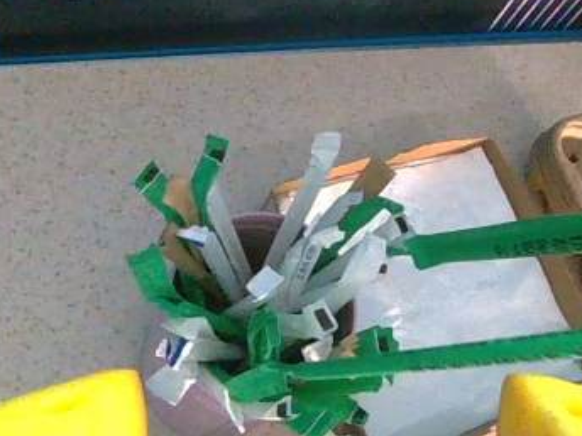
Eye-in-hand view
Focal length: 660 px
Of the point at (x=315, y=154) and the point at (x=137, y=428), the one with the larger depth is the point at (x=315, y=154).
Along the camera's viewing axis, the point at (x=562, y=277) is 53.9cm out.
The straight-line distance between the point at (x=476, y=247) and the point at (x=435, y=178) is 35.3cm.
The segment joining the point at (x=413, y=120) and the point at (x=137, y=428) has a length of 56.2cm.
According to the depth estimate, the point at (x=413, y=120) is 62.4cm from the camera.
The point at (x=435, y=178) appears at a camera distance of 55.7cm.
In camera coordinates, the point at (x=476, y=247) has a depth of 21.3cm.
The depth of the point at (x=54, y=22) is 53.1cm.
